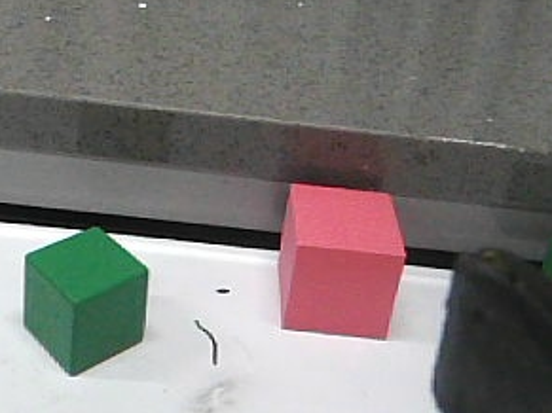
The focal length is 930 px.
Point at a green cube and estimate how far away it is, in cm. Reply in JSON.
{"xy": [88, 288], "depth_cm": 47.3}
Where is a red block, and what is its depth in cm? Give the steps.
Position in the image: (340, 243)
Endpoints: (334, 331), (349, 190)
Span in pixels = √((349 − 334)² + (331 − 190)²) = 142 px
Real span ≈ 8.1 cm
Depth = focal length × real span / span in pixels = 930 × 8.1 / 142 = 53.0 cm
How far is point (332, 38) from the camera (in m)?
0.668
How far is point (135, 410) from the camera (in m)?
0.470
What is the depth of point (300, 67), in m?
0.621
